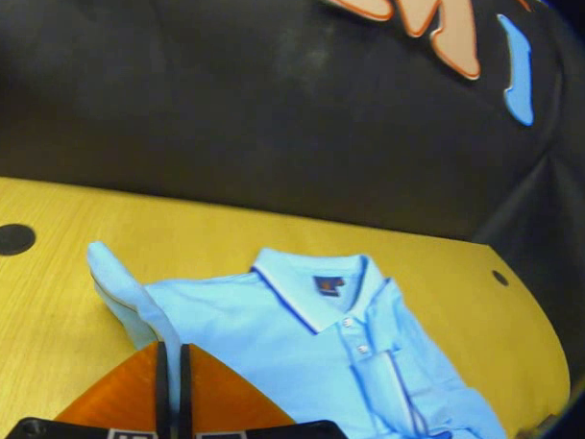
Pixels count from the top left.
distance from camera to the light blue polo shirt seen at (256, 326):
23.1 cm
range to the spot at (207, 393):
9.1 cm
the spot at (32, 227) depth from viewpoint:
21.8 cm
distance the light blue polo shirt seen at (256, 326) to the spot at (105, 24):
34.7 cm
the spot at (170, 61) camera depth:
25.1 cm
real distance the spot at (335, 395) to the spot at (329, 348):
4.9 cm
